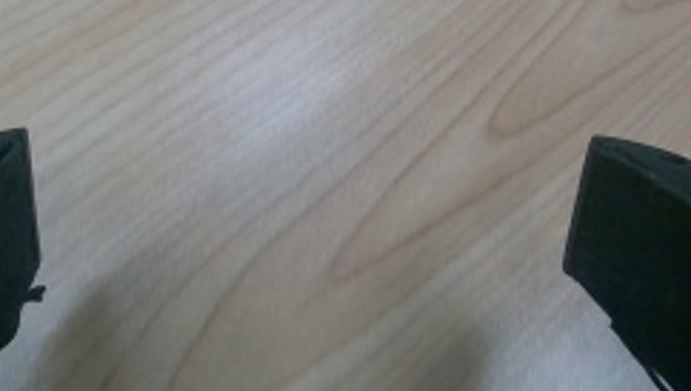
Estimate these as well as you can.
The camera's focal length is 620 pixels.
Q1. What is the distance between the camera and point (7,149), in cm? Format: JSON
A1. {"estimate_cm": 8}

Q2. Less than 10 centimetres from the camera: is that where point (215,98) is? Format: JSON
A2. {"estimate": false}

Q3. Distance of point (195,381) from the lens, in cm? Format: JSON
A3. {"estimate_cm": 11}

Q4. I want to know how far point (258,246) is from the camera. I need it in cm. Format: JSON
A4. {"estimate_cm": 12}

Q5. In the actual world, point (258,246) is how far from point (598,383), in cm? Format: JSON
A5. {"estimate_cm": 6}

